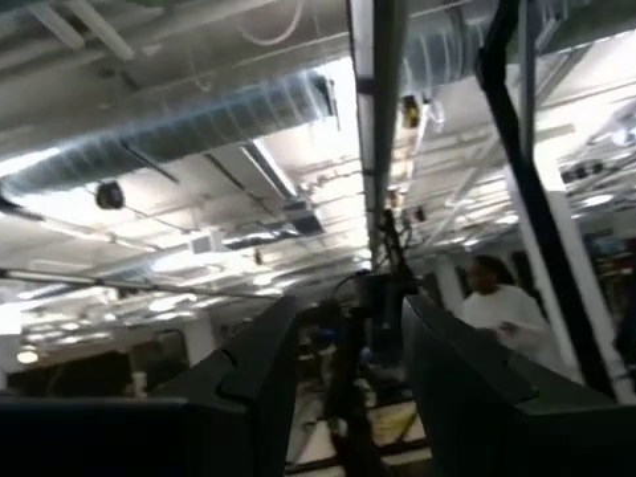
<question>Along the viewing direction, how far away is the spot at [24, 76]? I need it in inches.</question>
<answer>87.7</answer>
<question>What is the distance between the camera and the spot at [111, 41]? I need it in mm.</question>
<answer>2074</answer>
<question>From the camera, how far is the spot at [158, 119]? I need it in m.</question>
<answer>2.427</answer>
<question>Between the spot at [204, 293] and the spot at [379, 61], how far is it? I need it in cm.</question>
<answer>466.4</answer>
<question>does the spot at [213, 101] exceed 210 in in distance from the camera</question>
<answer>Nope</answer>
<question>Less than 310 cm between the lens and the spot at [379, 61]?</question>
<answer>Yep</answer>
